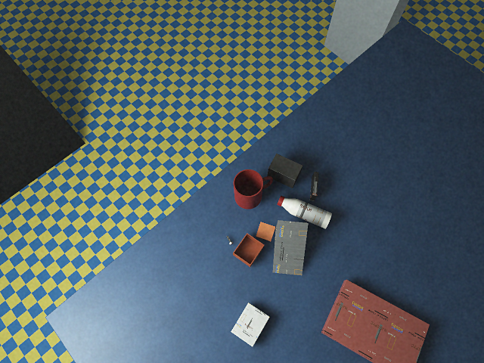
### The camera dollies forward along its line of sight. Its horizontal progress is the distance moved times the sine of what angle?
22°

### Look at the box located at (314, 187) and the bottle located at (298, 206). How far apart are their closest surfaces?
0.9 inches

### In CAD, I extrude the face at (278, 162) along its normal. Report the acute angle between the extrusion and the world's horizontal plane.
90°

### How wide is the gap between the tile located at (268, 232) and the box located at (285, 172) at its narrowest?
5.2 inches

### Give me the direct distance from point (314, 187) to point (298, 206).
3.0 inches

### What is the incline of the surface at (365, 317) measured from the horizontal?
0°

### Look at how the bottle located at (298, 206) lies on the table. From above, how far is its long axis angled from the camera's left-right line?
25°

